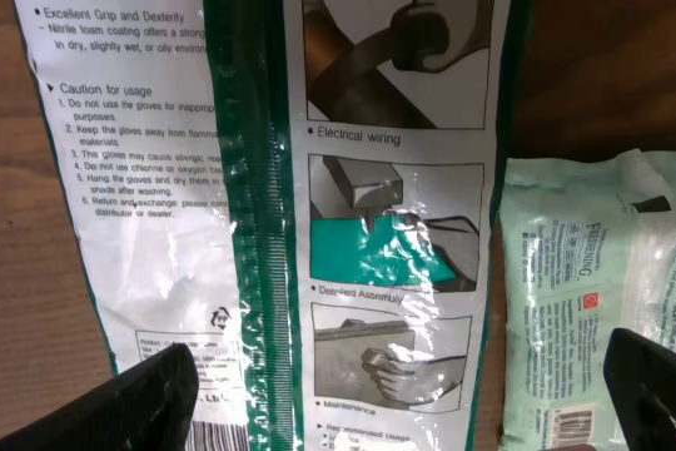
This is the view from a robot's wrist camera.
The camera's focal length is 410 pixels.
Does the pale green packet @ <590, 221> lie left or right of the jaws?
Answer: Right.
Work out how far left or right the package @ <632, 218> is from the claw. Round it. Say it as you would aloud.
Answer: Right seven centimetres.
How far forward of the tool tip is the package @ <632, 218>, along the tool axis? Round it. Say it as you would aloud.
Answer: Four centimetres.
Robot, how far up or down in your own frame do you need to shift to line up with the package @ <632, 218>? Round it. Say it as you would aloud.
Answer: Up two centimetres.
